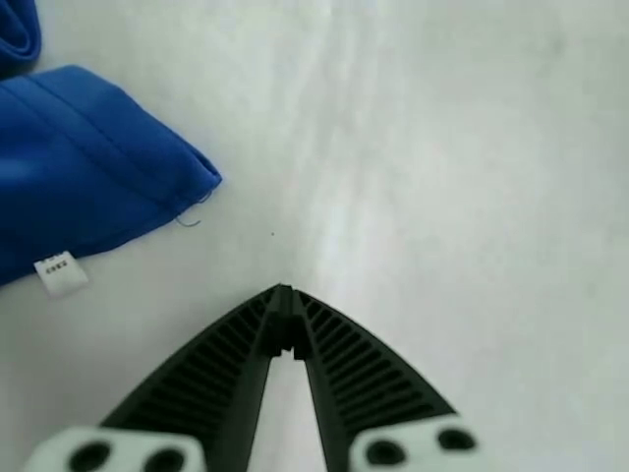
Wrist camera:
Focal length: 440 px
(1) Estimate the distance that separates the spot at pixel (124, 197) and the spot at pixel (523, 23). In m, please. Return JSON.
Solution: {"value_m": 0.117}
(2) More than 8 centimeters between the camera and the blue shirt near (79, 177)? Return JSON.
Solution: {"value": true}
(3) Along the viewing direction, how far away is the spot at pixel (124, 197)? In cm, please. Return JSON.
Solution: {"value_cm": 11.8}
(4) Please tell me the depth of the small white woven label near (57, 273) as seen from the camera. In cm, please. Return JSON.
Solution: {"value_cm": 14.0}
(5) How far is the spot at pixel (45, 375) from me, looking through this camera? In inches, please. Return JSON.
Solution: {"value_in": 5.8}
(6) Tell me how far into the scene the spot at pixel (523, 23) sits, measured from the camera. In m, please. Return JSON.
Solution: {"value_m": 0.120}
